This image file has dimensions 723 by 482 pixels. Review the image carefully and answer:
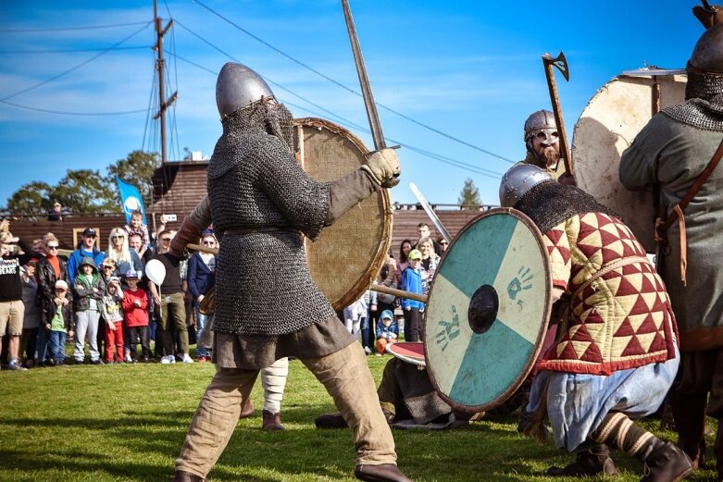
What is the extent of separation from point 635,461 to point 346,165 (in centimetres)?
217

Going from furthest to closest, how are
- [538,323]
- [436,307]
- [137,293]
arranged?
[137,293] → [436,307] → [538,323]

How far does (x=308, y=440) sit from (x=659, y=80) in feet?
9.52

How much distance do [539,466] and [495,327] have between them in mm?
1161

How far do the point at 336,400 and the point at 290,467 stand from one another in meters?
0.91

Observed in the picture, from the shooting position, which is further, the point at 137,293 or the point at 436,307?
the point at 137,293

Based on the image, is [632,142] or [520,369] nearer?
[520,369]

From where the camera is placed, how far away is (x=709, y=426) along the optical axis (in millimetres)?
5250

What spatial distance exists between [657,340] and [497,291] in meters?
0.66

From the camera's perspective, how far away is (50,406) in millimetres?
6684

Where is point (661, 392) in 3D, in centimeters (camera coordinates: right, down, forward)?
(121, 61, 332)

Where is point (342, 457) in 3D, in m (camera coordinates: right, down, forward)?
(-0.11, 1.19, 4.51)

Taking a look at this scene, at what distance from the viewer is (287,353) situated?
3580 millimetres

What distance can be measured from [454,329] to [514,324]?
38 cm

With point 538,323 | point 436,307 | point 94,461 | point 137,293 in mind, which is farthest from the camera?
point 137,293

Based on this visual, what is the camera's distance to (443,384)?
3.52 meters

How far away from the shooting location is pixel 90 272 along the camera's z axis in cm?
1055

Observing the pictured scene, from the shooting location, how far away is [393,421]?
217 inches

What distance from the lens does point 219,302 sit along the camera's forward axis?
3.64 metres

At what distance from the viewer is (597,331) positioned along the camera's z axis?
3.27 m

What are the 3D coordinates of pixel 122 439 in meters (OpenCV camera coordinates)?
(-1.49, 1.24, 5.12)

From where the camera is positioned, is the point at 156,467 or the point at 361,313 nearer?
the point at 156,467

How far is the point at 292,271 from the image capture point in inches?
140
